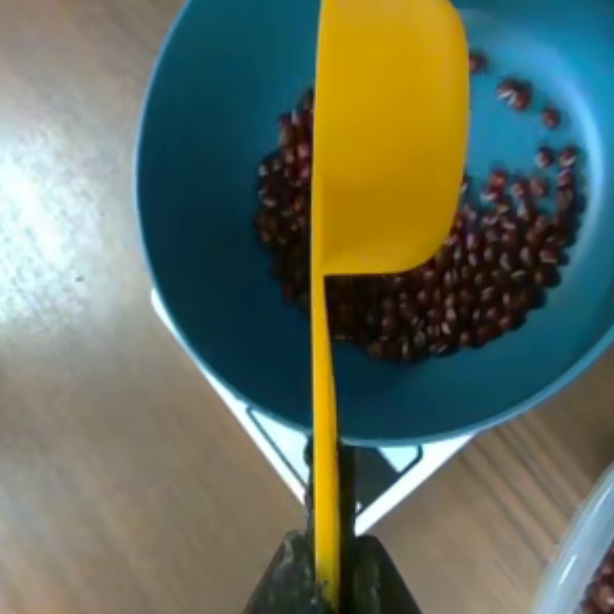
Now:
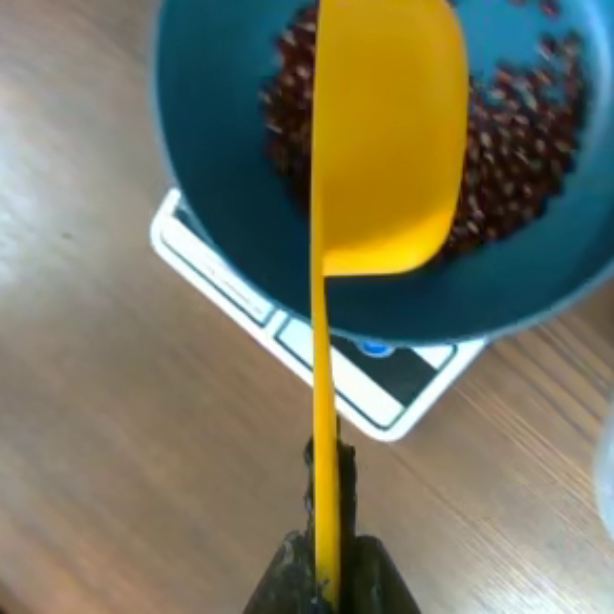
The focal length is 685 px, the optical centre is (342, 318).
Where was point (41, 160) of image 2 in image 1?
[71, 204]
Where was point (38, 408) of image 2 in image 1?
[23, 442]
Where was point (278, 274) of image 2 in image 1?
[229, 344]
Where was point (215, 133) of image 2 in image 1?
[201, 197]
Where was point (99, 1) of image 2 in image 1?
[149, 66]
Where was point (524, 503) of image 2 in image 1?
out of view
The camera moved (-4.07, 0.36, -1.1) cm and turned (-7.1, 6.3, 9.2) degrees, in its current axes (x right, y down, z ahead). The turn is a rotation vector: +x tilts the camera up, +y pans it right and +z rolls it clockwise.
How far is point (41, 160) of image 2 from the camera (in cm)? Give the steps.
Match in image 1: (71, 204)
Lens distortion: small
Corrected for the turn = (71, 204) rotated by (7.1, -6.3, -9.2) degrees = (-52, 161)
Parallax in x = -52 − 41 = -93 px
Pixels from centre = -52 − 342 = -394 px
Depth = (focal length × move right − pixels from centre × move ahead) / parallax = (685 × (-4.07) − (-394) × (-1.1)) / (-93) = (-2787.95 − 433.4) / (-93) = -3221.35 / (-93) = 34.6 cm
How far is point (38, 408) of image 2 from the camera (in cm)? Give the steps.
Match in image 1: (23, 442)
Lens distortion: small
Corrected for the turn = (23, 442) rotated by (7.1, -6.3, -9.2) degrees = (-48, 418)
Parallax in x = -48 − 38 = -86 px
Pixels from centre = -48 − 342 = -390 px
Depth = (focal length × move right − pixels from centre × move ahead) / parallax = (685 × (-4.07) − (-390) × (-1.1)) / (-86) = (-2787.95 − 429) / (-86) = -3216.95 / (-86) = 37.4 cm
